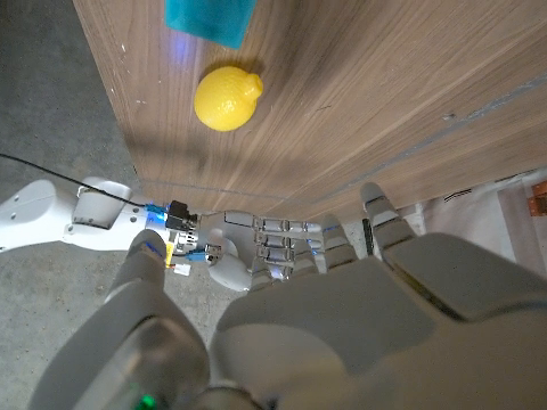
Suppose a laser rangefinder on the camera measures both. Which reflection returns later, the bright blue block seen at <211, 18> or the lemon seen at <229, 90>? -> The lemon.
Switching sharp focus from the bright blue block seen at <211, 18> to the lemon seen at <229, 90>, should the focus distance move farther or nearer? -> Farther.
